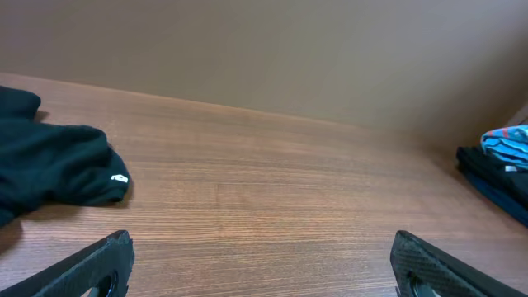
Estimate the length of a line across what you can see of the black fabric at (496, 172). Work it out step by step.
Real span ≈ 5.7 cm
Edges: (489, 184), (503, 162)
Span in pixels = √((503 - 489)² + (184 - 162)²) = 26 px
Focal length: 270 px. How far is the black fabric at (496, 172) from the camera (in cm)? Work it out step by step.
Distance = focal length · real span / span in pixels = 270 · 5.7 / 26 = 59.2 cm
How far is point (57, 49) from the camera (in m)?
0.487
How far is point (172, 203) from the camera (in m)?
0.325
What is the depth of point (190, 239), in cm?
28.9
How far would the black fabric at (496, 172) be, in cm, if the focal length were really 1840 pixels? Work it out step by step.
Distance = focal length · real span / span in pixels = 1840 · 5.7 / 26 = 403.4 cm
